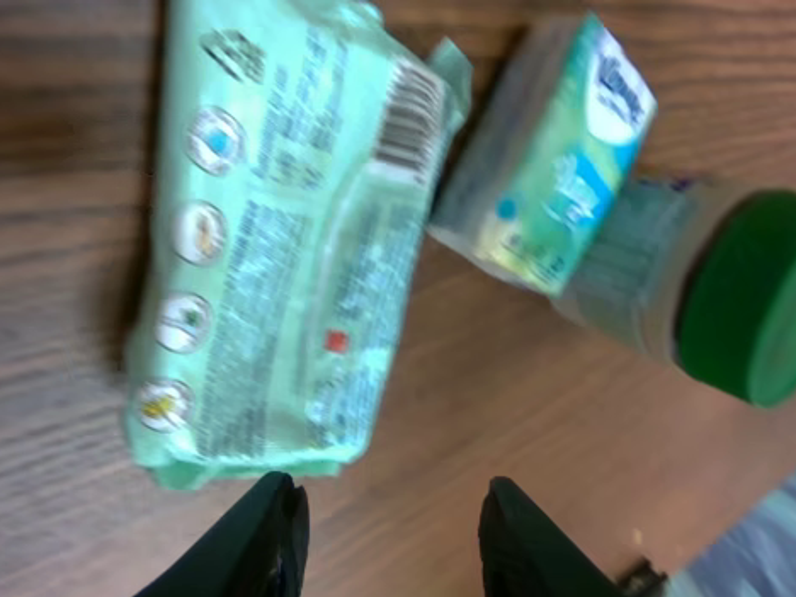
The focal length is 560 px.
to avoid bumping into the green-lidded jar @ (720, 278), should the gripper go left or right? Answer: left
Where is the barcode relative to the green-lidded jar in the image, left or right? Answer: left
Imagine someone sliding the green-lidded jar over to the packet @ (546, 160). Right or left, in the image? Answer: left
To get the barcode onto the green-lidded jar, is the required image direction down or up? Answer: down
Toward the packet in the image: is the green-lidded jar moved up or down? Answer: up
